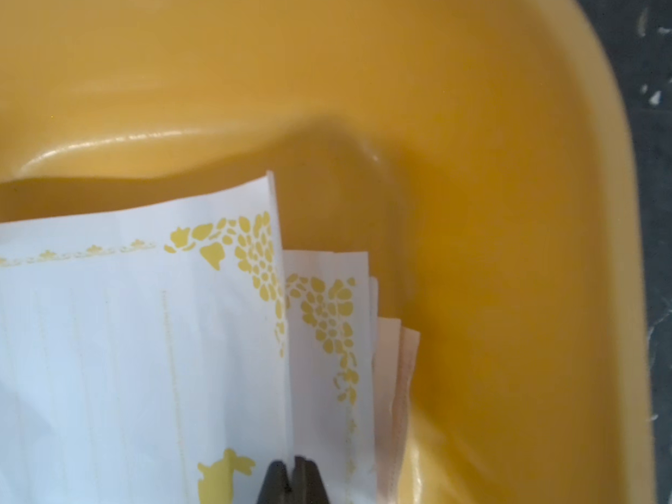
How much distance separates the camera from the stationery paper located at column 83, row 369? about 9.2 centimetres
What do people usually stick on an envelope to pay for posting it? a postage stamp
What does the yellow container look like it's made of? smooth, shiny plastic
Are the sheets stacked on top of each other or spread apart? stacked, overlapping unevenly
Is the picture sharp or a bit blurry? It is somewhat soft and grainy, with fine details a little blurry.
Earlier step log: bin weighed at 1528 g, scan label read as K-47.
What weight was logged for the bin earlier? 1528 g
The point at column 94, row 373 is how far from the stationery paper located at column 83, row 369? about 0.3 centimetres
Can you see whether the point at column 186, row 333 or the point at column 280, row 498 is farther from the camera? the point at column 186, row 333
